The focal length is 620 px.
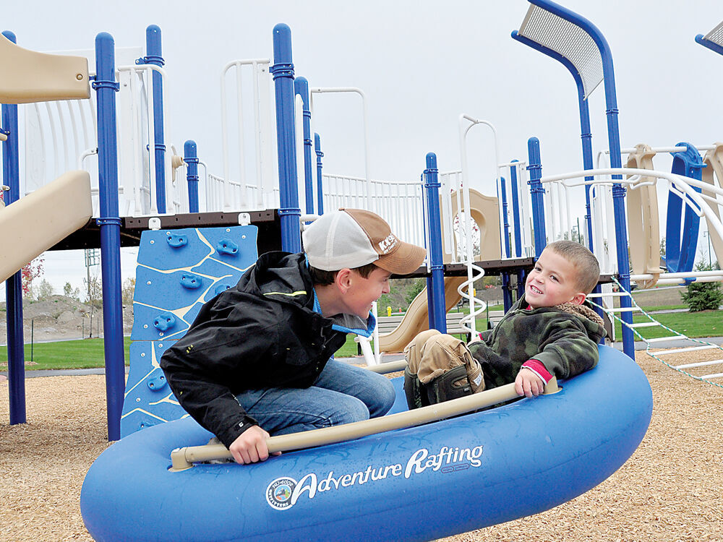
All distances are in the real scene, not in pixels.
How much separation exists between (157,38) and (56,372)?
349 inches

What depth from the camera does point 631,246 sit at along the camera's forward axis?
21.9 feet

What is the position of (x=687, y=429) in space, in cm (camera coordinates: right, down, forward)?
(220, 107, 419)

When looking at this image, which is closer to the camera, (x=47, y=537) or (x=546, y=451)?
(x=546, y=451)

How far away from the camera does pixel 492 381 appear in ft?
7.77

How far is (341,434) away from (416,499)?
242 mm

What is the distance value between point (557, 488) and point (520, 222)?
6.73m

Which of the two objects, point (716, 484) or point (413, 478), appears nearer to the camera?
point (413, 478)

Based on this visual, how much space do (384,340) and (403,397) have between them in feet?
29.1

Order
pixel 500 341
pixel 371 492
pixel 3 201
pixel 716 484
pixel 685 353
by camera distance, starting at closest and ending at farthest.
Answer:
pixel 371 492 → pixel 500 341 → pixel 716 484 → pixel 3 201 → pixel 685 353

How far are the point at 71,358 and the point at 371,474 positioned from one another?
550 inches

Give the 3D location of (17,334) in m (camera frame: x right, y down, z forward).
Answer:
(-2.94, 0.55, 5.33)

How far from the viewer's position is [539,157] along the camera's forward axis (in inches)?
249

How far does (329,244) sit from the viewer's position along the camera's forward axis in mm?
1761

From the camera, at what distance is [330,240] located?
1.76 metres

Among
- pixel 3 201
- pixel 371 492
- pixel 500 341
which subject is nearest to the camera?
pixel 371 492

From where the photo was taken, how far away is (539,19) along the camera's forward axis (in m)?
6.98

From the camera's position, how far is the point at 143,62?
578 centimetres

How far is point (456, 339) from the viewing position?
217 cm

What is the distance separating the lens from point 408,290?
62.0 ft

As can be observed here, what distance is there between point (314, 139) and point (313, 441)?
671 centimetres

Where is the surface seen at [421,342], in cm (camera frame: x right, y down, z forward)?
(22, 26, 227)
